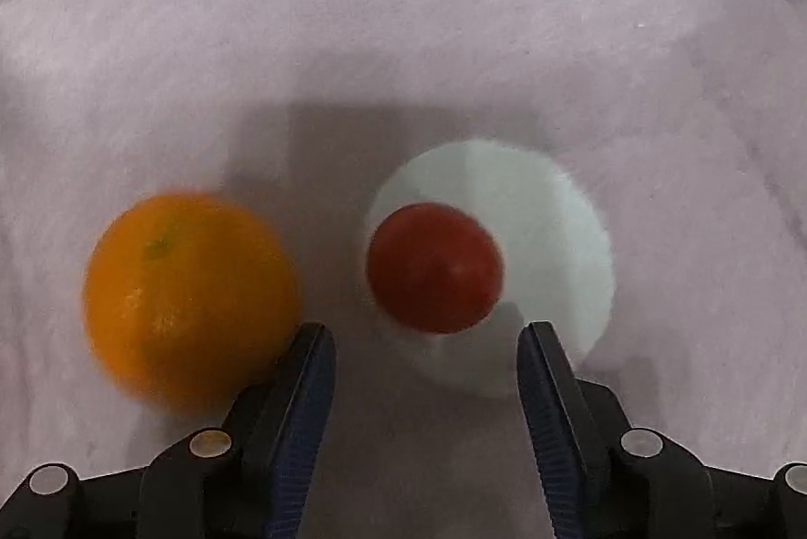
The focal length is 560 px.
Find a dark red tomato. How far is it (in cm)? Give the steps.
Pixel: (436, 270)
Opposite edges: (371, 238), (497, 300)
Size in pixels = √((497 − 371)² + (300 − 238)²) = 140 px
Real size ≈ 3.2 cm
Depth = focal length × real size ÷ size in pixels = 560 × 3.2 ÷ 140 = 12.8 cm
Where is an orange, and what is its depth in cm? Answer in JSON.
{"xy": [188, 299], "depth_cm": 9.1}
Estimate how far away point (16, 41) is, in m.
0.13
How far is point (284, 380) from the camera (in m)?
0.09
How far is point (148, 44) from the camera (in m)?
0.14
